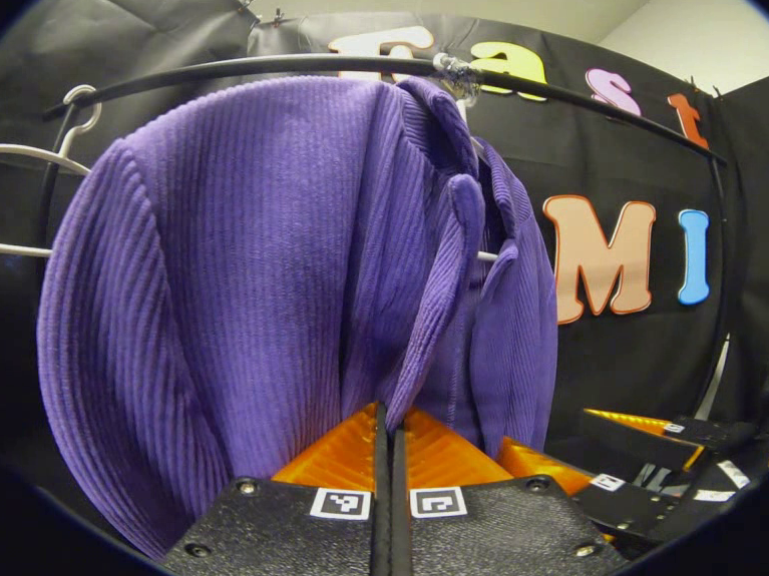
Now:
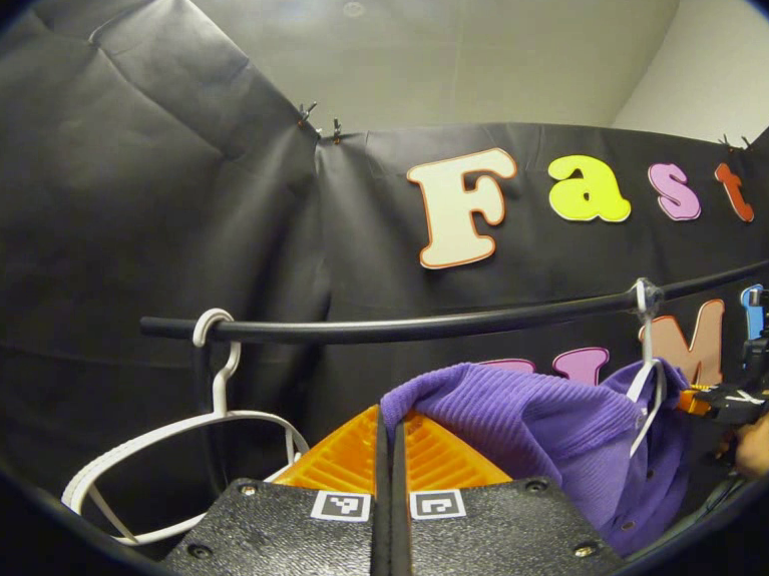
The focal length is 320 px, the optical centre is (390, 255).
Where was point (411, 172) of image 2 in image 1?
[333, 42]
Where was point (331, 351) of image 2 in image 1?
hidden
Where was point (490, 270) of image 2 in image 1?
hidden
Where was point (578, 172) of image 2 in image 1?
[502, 55]
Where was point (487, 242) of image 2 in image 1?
hidden
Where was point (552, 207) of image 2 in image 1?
hidden
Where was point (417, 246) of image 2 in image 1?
hidden
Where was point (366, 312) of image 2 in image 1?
hidden
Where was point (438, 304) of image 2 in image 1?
hidden
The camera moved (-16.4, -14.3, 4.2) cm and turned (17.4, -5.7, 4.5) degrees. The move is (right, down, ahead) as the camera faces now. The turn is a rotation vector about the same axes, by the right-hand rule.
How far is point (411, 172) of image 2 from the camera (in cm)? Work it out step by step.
Same point in image 1: (333, 42)
Lens distortion: too large to triangulate
Depth ≈ 76.2 cm
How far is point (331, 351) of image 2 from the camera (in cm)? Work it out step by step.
Same point in image 1: hidden, so can't triangulate
Depth ≈ 58.6 cm
